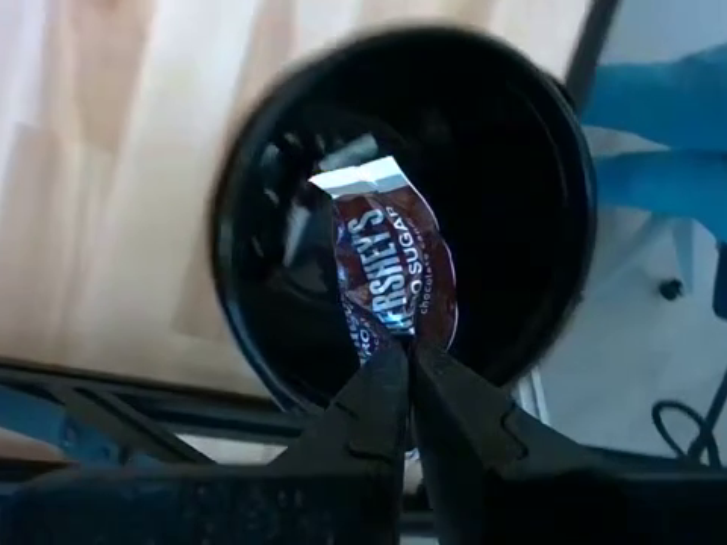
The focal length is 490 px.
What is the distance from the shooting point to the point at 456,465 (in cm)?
7.1

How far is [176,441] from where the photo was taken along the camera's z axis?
0.217 meters

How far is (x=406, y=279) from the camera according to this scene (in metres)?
0.108

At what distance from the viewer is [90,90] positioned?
228mm

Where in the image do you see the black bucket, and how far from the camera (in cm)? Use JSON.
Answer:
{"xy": [520, 212], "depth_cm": 21.3}

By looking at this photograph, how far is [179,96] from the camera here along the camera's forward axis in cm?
24.0

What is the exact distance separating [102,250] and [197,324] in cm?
6.1

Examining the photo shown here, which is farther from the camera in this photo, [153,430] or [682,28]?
[682,28]

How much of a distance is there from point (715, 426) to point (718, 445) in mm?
106

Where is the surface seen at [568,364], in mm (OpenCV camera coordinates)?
(607, 272, 1444)

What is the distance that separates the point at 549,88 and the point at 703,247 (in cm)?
164.0

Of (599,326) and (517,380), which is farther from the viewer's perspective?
(599,326)

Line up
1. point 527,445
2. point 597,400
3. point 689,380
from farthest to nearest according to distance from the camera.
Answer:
point 689,380 → point 597,400 → point 527,445

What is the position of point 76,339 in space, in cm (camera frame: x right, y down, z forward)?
(-14.7, 3.5, 25.0)

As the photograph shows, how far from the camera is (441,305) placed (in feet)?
0.364

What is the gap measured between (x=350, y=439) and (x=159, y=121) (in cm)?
22.4

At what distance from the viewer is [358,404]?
7.4 cm

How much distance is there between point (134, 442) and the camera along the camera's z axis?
0.682 ft
